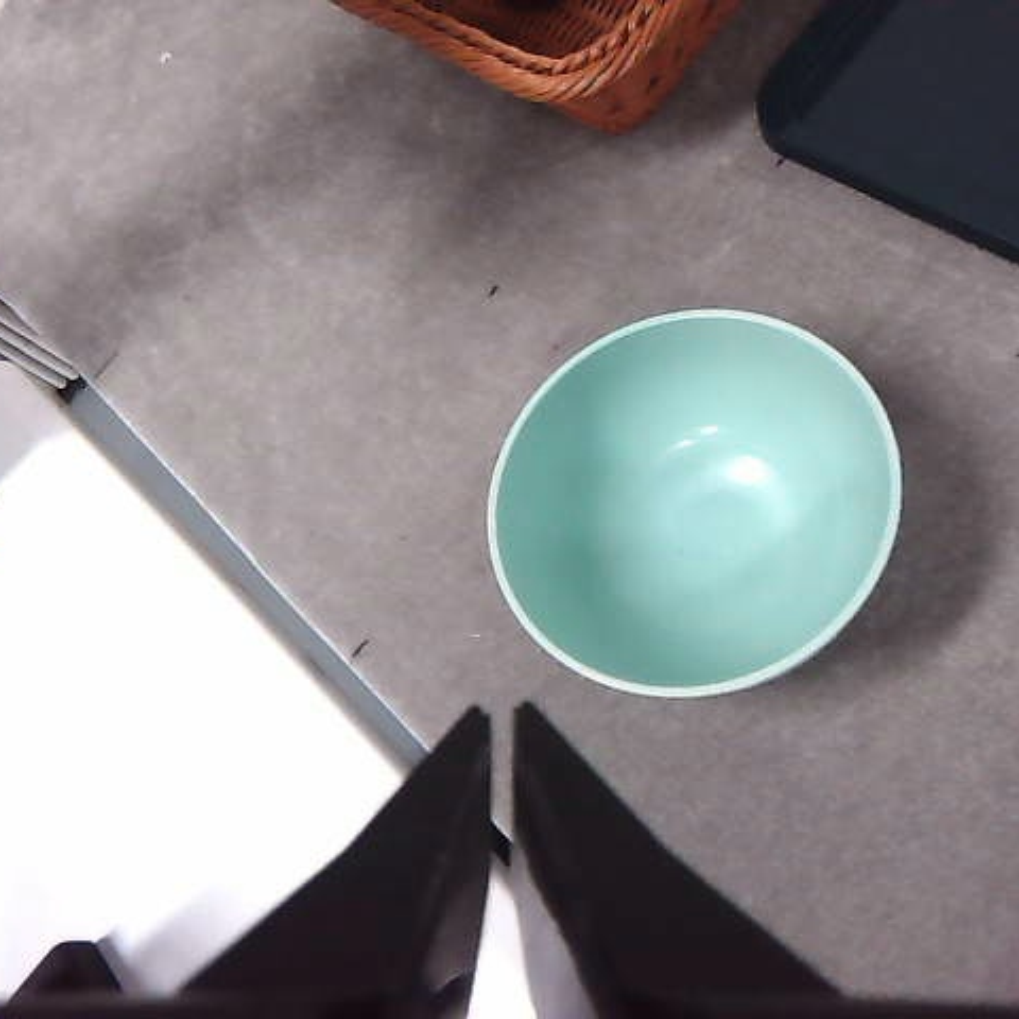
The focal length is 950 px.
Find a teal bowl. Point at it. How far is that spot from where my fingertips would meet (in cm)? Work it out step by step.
Where the fingertips would meet: at (504, 736), depth ≈ 12.3 cm
Teal bowl: at (695, 493), depth ≈ 33.5 cm
Ahead = object depth - fingertip depth = 33.5 - 12.3 = 21.2 cm
Right of the fingertips ≈ 6.9 cm
Down from the fingertips ≈ -3.4 cm
Straight-line distance = √(ahead² + right² + down²) = √(21.2² + 6.9² + (-3.4)²) = 22.6 cm
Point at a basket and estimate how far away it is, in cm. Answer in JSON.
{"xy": [603, 62], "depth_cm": 33.8}
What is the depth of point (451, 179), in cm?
43.0
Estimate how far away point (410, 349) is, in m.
0.41
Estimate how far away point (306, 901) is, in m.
0.08
